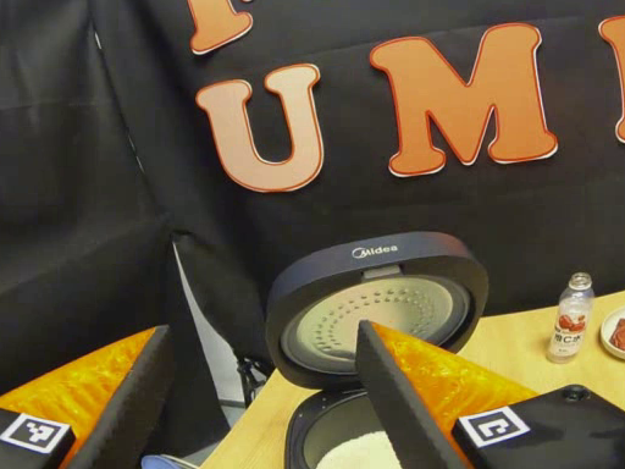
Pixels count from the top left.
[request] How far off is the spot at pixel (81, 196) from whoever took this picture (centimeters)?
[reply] 81.0 centimeters
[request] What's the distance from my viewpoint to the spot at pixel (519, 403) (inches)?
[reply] 3.3 inches
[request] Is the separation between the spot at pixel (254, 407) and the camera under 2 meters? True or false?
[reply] True
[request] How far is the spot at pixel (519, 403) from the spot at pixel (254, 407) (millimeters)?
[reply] 703 millimeters
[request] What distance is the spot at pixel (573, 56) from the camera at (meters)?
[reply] 0.584 meters
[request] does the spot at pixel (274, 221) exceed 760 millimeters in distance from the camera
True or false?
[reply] True
